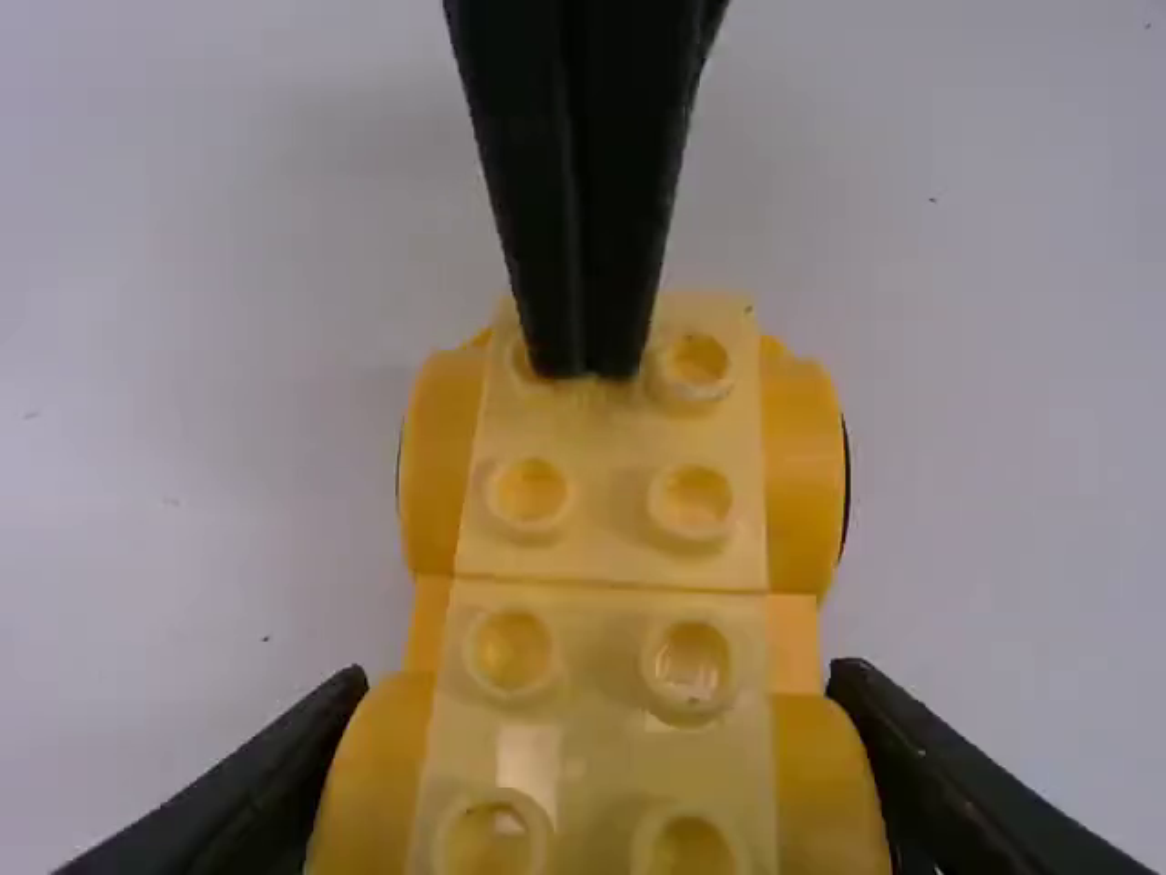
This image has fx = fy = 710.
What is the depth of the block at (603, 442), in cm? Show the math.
Physical size ≈ 3.1 cm
Edge pixels: (474, 442), (760, 442)
Size in the image = 760 − 474 = 286 px
Distance from the camera = focal length × physical size / size in the image = 710 × 3.1 / 286 = 7.7 cm
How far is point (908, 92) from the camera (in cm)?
16.7
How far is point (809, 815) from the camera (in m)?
0.066
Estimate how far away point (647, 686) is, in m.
0.066
